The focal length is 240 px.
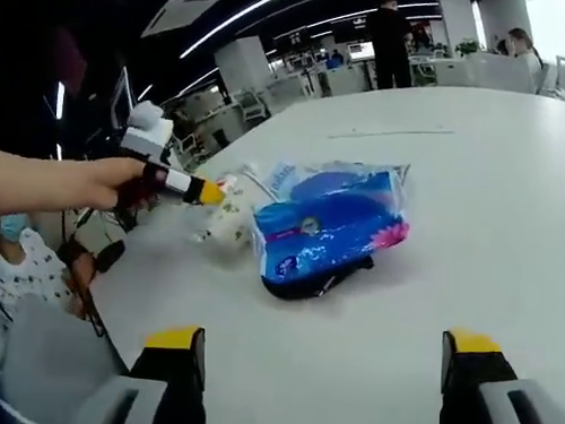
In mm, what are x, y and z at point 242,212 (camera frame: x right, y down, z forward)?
(-46, 0, 268)

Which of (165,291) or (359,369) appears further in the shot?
(165,291)

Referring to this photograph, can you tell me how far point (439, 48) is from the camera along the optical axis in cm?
327.4

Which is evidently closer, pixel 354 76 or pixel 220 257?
pixel 220 257

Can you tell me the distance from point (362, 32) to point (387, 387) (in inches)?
140.87

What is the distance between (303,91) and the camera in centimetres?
259.7

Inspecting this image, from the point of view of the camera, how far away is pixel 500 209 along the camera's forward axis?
0.18m

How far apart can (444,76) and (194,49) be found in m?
5.30

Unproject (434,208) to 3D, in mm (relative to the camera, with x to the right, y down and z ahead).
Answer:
(169, -6, 227)

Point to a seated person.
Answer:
(22, 276)

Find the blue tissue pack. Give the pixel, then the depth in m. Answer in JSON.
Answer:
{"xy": [329, 233], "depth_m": 0.208}

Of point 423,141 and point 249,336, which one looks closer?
point 249,336

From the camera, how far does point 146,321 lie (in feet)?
0.84

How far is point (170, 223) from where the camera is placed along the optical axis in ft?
1.58

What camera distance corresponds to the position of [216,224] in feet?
0.88

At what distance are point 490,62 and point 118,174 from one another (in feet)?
5.78

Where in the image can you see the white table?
(536, 191)

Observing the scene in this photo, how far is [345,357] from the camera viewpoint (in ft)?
0.47

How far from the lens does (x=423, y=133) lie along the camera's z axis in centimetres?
39.5

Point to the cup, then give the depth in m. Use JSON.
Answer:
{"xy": [227, 219], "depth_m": 0.268}

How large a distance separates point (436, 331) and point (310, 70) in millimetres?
3842
